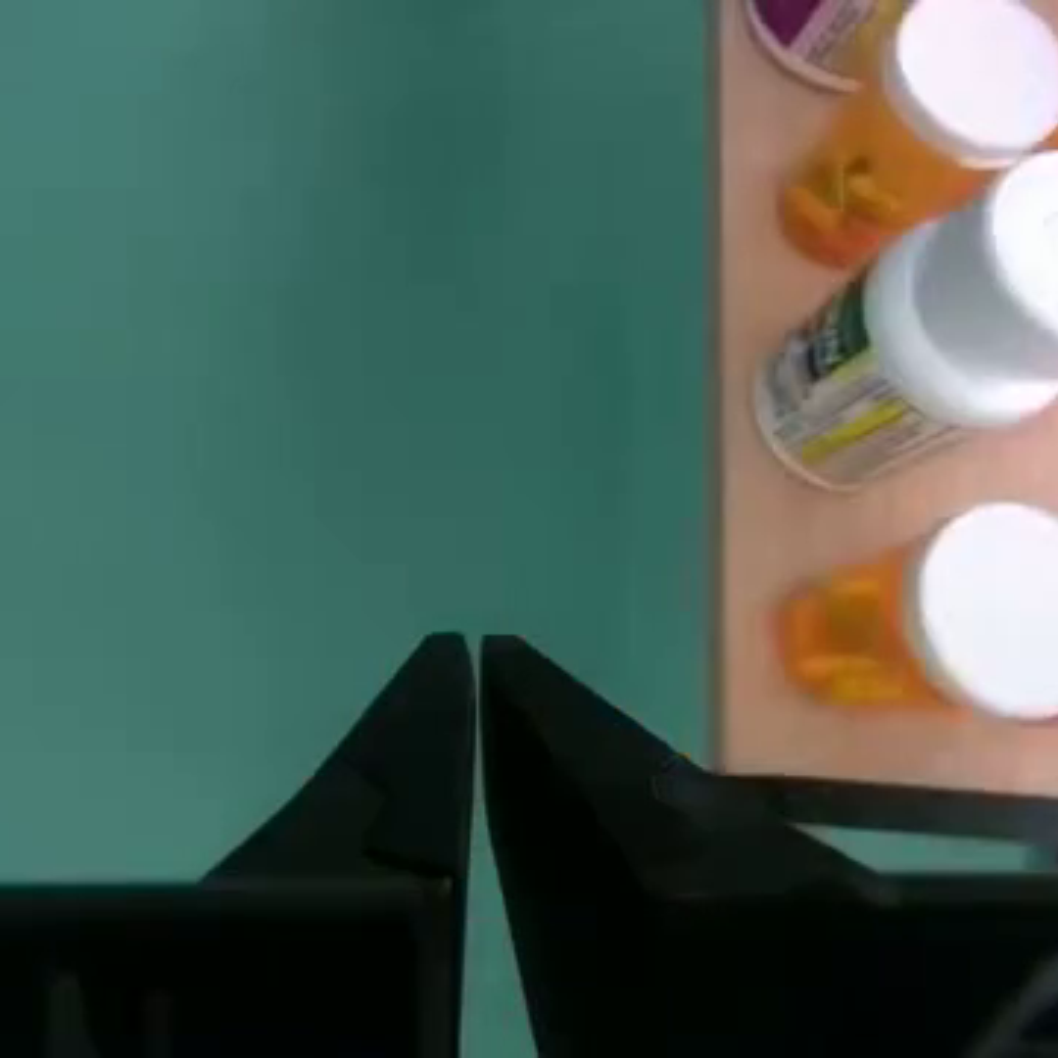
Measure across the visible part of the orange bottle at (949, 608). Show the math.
Actual size ≈ 4.0 cm
Edges: (942, 709), (956, 519)
Apparent size = √((956 − 942)² + (709 − 519)²) = 191 px
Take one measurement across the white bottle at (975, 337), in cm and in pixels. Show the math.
Actual size ≈ 4.5 cm
Edges: (911, 234), (1024, 416)
Apparent size = √((1024 − 911)² + (416 − 234)²) = 214 px
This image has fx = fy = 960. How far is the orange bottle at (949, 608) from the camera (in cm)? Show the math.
Depth = focal length × actual size ÷ apparent size = 960 × 4.0 ÷ 191 = 20.1 cm
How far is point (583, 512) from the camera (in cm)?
41.3
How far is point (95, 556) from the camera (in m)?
0.383
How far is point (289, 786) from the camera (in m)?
0.374
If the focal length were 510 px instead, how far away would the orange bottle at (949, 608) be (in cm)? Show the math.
Depth = focal length × actual size ÷ apparent size = 510 × 4.0 ÷ 191 = 10.7 cm
